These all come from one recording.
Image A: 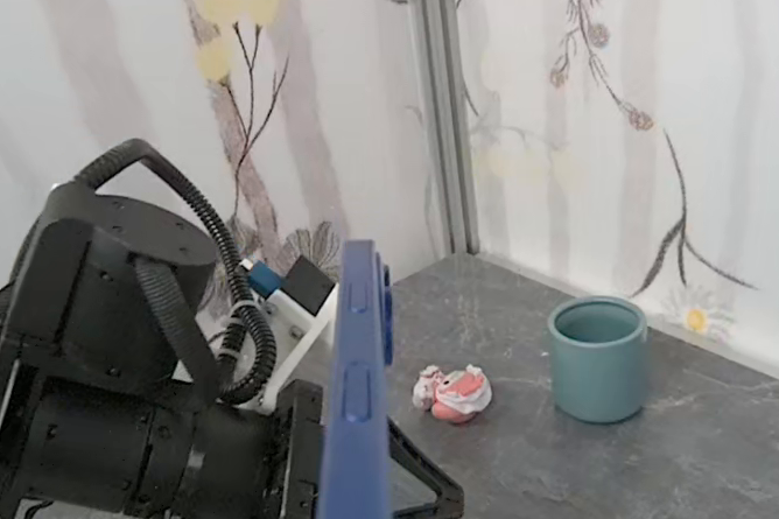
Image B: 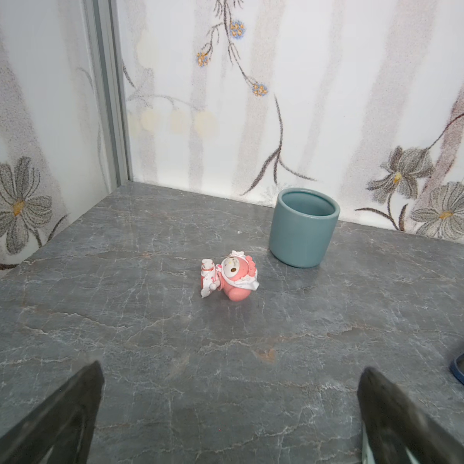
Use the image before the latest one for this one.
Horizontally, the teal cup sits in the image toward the right.
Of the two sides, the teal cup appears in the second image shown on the right.
